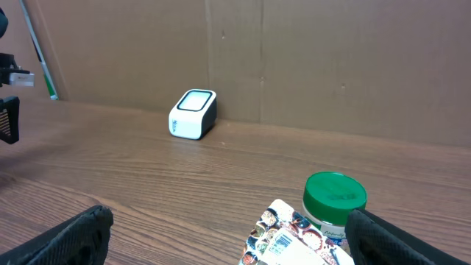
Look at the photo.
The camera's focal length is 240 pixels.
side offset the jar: 11.2 cm to the right.
